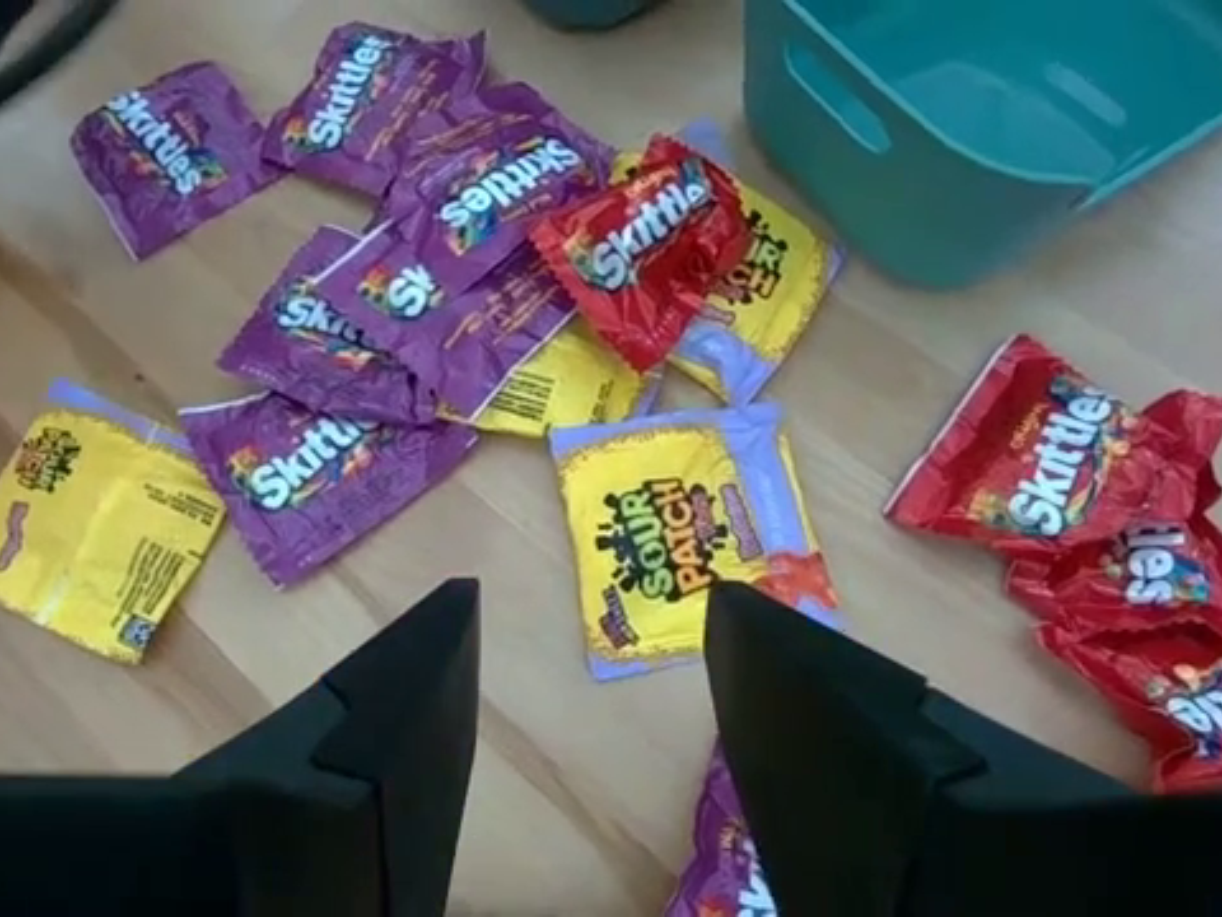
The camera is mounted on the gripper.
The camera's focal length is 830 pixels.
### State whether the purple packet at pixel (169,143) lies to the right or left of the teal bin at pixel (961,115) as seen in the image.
left

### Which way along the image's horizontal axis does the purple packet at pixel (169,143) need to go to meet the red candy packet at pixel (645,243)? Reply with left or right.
right

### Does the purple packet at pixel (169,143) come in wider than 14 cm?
no

